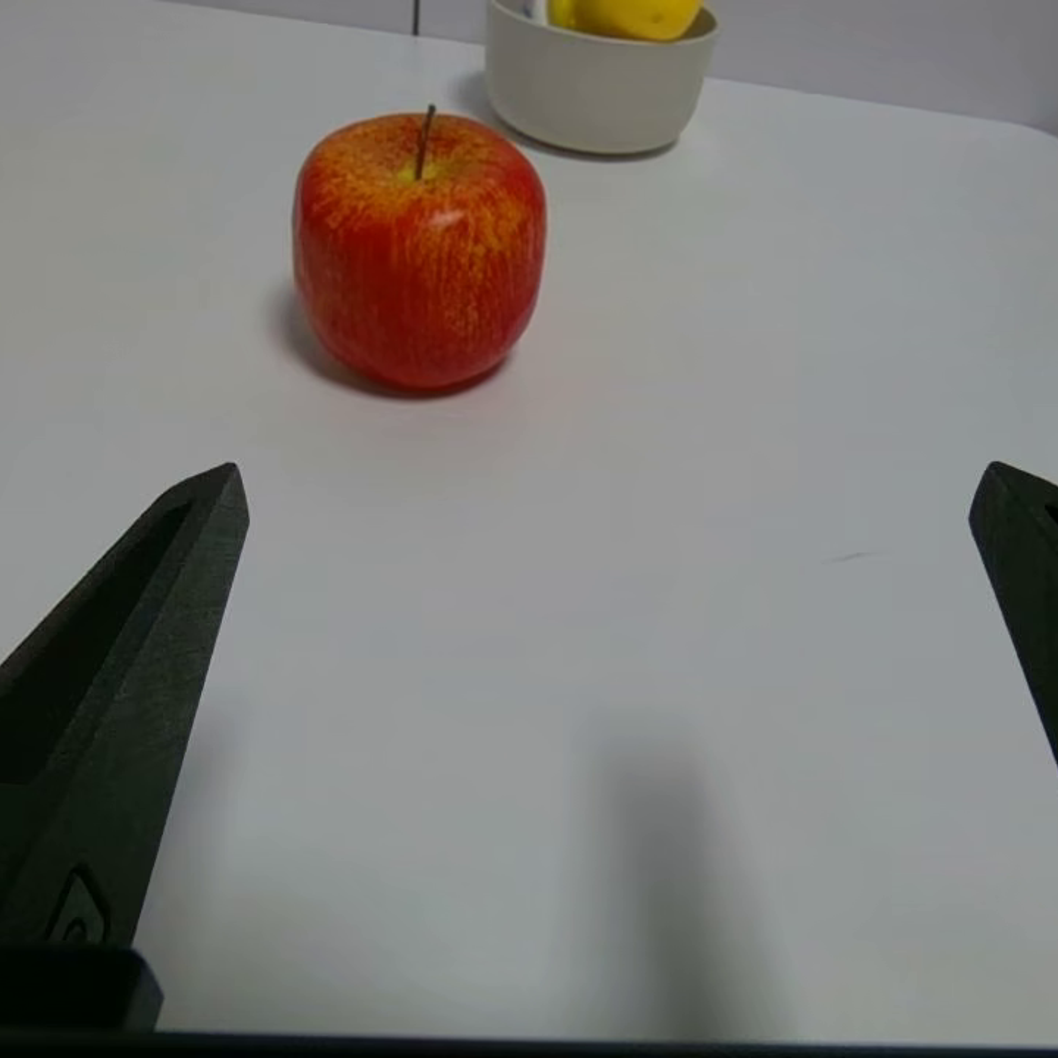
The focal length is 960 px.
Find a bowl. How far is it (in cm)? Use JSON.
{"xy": [598, 90], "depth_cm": 44.0}
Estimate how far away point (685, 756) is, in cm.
22.0
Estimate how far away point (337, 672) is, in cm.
22.6
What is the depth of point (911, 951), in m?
0.190
